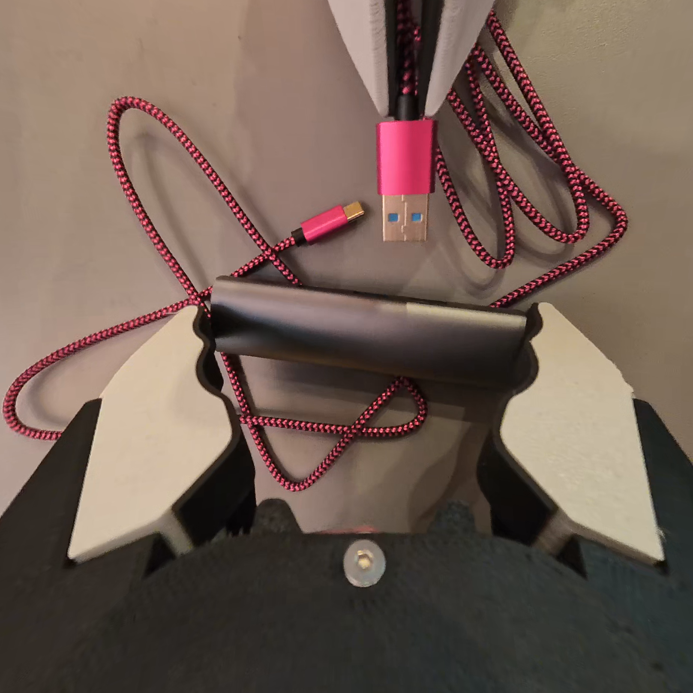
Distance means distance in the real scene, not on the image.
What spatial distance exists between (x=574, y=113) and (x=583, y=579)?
149 mm

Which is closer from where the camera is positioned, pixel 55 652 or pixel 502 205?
pixel 55 652

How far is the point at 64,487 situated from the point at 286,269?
93 mm

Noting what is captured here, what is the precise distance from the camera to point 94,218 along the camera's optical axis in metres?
0.147

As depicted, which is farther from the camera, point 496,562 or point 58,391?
point 58,391

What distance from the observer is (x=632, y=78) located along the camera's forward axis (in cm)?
11.5

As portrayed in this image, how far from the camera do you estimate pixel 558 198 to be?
0.407 feet

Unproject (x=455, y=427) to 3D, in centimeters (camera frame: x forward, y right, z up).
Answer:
(14.1, 4.5, -3.2)

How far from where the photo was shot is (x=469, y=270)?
0.132 m

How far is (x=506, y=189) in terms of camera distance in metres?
0.122

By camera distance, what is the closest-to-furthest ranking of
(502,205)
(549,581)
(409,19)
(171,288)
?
(549,581), (409,19), (502,205), (171,288)

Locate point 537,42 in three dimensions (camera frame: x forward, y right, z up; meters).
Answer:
(0.117, 0.072, 0.114)

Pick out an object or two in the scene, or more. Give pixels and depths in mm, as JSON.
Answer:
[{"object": "grey hub", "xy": [369, 334], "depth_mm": 119}, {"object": "desk", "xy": [89, 45], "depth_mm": 136}]

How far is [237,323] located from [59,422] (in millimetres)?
101

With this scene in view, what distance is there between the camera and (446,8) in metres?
0.060

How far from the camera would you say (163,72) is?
13.5 centimetres

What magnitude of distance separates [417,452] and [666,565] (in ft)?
0.312

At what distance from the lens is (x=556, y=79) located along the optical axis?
4.64 inches
